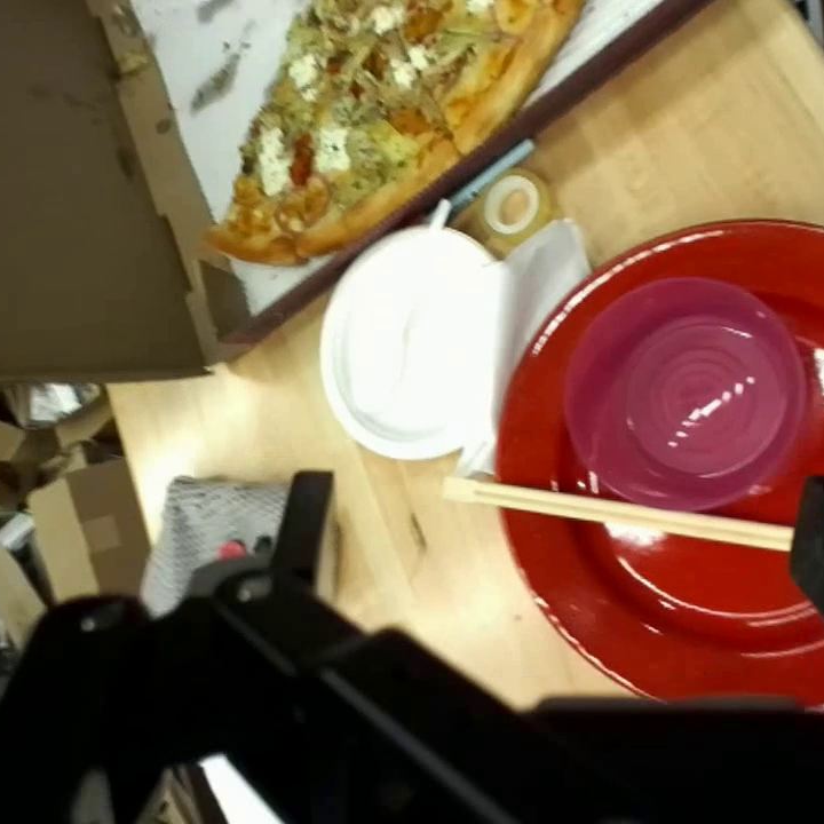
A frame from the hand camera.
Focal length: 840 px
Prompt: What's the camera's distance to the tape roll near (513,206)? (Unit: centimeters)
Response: Depth: 52.4 cm.

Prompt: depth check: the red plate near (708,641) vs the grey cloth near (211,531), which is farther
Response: That's the grey cloth.

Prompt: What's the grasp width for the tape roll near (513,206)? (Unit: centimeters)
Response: I'd estimate 5.9 cm.

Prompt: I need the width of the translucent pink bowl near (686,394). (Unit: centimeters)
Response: It's about 12.8 cm across.

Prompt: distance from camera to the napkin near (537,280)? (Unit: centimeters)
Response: About 50.6 cm from the camera.

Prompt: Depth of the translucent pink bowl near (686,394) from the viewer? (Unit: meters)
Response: 0.462 m or so.

